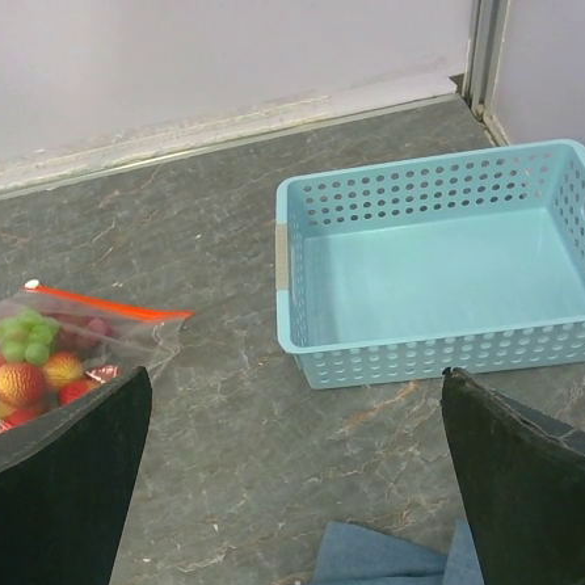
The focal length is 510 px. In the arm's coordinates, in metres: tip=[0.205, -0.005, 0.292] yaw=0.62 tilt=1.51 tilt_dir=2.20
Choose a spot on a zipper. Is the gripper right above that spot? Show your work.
Zipper: pixel (130, 311)
Where the gripper would land: (361, 555)
Offset right in the image ≈ -0.212 m
Offset up in the image ≈ 0.228 m
Image right, in the arm's axes = (cos(yaw), sin(yaw)) = (cos(0.62), sin(0.62)) = (0.814, 0.581)
Image up, in the arm's axes = (-sin(yaw), cos(yaw)) = (-0.581, 0.814)
Move = offset right × image right + offset up × image up = -0.212 × (0.814, 0.581) + 0.228 × (-0.581, 0.814) = (-0.305, 0.062) m
New position = tip + move = (0.205, -0.005) + (-0.305, 0.062) = (-0.100, 0.057) m
Distance to move = √((-0.305)² + 0.062²) = 0.311 m
Lined up (within 0.02 m)? 0.311 ≥ 0.02, so no
